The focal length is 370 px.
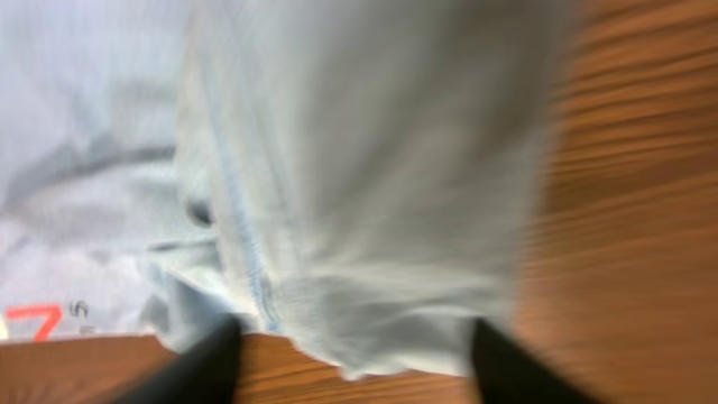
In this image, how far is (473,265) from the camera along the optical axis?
0.16 m

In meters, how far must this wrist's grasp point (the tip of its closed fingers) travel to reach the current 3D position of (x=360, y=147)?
0.07

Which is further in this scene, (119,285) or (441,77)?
(119,285)

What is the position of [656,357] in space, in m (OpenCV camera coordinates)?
(0.142, 0.074, 0.170)

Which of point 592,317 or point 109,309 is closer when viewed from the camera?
point 592,317

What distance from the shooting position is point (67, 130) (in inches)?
6.57

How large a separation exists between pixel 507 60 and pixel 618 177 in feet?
0.20

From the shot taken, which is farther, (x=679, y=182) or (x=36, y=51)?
(x=36, y=51)

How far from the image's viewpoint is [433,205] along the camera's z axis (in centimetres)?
14.4

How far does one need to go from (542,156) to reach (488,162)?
0.063ft

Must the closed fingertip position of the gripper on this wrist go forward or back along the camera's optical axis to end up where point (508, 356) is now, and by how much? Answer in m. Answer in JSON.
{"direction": "back", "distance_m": 0.026}

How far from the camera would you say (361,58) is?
12.6 cm

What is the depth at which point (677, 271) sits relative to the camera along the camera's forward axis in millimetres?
145

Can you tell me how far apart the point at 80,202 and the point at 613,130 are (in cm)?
24.4

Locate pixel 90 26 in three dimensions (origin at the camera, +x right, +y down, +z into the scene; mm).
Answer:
(-103, -68, 140)

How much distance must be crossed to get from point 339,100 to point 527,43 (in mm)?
65

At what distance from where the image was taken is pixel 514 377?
0.205ft

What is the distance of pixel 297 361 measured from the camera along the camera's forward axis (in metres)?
0.23

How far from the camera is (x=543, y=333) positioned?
177 millimetres

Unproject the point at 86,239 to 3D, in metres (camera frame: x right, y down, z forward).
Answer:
(-0.152, 0.022, 0.204)

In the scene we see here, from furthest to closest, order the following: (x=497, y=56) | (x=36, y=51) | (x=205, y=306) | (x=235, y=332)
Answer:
(x=205, y=306) > (x=36, y=51) > (x=497, y=56) > (x=235, y=332)

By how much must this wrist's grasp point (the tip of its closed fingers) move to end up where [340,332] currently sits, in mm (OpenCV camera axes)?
(-8, 33, 92)

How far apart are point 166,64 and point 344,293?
12.4 cm

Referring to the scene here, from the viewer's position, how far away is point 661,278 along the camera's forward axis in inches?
5.84

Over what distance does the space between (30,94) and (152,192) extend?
6.3 cm

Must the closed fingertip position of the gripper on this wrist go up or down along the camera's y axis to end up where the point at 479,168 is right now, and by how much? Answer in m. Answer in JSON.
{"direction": "up", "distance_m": 0.047}

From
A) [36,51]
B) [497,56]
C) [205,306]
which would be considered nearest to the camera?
[497,56]
